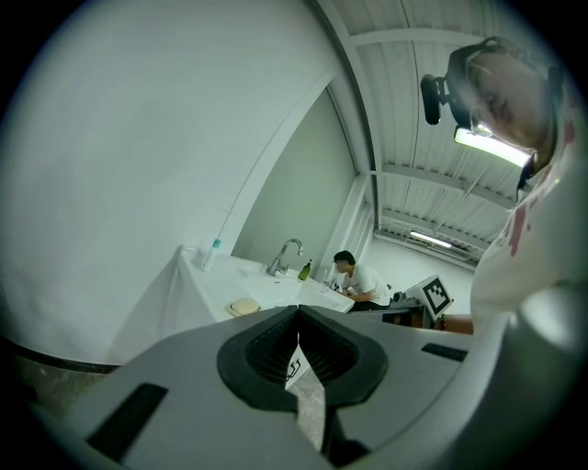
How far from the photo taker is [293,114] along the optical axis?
661 mm

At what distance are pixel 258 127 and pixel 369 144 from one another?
2.04 meters

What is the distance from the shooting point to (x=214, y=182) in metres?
0.49

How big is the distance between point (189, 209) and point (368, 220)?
409.9 cm

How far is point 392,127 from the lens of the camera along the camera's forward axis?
53.51 inches

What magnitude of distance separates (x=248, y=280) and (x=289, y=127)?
85.5cm

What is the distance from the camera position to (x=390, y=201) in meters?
3.02

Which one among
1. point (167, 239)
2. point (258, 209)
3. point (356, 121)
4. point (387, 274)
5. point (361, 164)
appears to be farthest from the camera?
point (387, 274)

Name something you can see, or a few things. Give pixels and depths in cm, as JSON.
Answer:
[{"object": "soap", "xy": [244, 307], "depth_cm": 34.5}]

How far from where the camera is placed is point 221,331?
0.06 metres

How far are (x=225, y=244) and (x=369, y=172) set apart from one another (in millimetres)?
2490

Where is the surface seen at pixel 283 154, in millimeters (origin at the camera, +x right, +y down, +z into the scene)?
(-88, -585, 917)

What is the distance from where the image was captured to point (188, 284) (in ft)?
1.09

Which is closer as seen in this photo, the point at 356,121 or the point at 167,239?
the point at 167,239

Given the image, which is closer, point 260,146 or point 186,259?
point 186,259

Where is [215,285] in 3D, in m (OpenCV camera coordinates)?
(-0.266, 0.165, 0.410)

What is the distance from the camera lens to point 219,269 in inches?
20.85

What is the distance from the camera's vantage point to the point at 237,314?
306 mm
